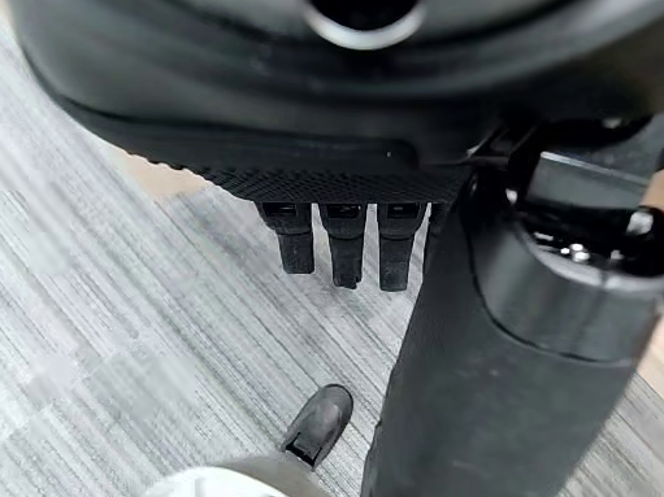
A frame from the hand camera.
Prompt: camera to the spot at pixel (x=190, y=339) distance pls
(Unit: inches) Format: JSON
Response: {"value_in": 23.5}

Prompt: camera to the spot at pixel (x=447, y=292) distance pls
(Unit: inches) Format: JSON
Response: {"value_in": 2.6}

Prompt: camera to the spot at pixel (x=381, y=440) distance pls
(Unit: inches) Format: JSON
Response: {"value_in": 3.7}

Prompt: camera to the spot at pixel (x=261, y=406) distance pls
(Unit: inches) Format: JSON
Response: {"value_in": 22.4}

Prompt: camera to the spot at pixel (x=611, y=409) distance pls
(Unit: inches) Format: JSON
Response: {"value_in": 2.4}

Prompt: camera to the spot at pixel (x=255, y=304) distance pls
(Unit: inches) Format: JSON
Response: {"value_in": 23.8}

Prompt: I want to know how far the spot at pixel (x=261, y=406) is from the spot at pixel (x=255, y=304). (Unit: inches) Format: JSON
Response: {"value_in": 5.8}

